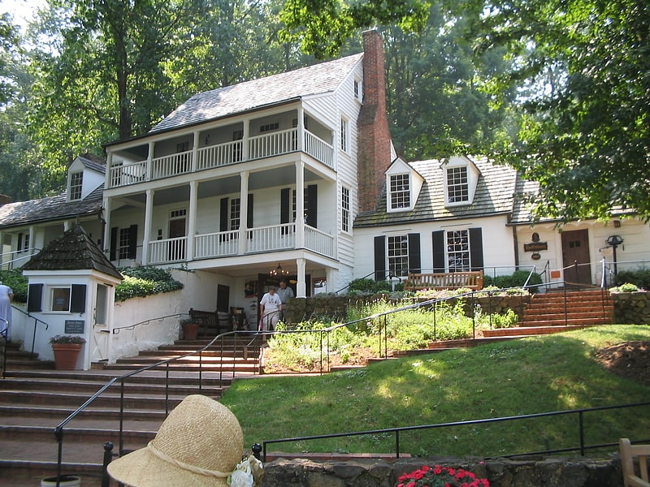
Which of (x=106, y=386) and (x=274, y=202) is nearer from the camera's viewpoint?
(x=106, y=386)

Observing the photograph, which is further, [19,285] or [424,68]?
[424,68]

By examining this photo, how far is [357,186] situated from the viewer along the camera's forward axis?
25.1 meters

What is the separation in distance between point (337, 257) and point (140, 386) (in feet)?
37.0

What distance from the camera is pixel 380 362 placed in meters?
12.7

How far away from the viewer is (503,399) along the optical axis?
9.34 metres

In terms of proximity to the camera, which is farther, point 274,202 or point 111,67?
point 111,67

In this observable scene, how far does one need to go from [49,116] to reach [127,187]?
37.0 feet

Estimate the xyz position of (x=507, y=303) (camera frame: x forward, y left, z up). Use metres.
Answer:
(16.06, -4.68, -1.55)

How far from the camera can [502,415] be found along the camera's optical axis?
28.9 ft

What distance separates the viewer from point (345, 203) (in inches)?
947

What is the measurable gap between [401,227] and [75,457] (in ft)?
53.6

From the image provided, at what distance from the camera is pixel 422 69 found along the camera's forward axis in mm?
38062

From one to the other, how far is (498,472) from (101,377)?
30.9 feet

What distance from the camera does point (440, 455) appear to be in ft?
25.5

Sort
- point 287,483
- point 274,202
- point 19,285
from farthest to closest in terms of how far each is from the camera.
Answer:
point 274,202
point 19,285
point 287,483

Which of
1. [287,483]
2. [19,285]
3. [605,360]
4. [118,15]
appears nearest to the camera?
[287,483]

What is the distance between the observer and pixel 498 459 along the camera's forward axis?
6852 mm

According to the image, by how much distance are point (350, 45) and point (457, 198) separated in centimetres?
2056

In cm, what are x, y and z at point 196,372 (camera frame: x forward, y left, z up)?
(1384, 284, -286)

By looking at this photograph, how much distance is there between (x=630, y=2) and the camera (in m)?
10.2

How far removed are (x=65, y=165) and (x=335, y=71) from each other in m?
20.3

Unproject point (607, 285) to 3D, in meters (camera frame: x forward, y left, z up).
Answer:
(19.00, -8.56, -1.27)
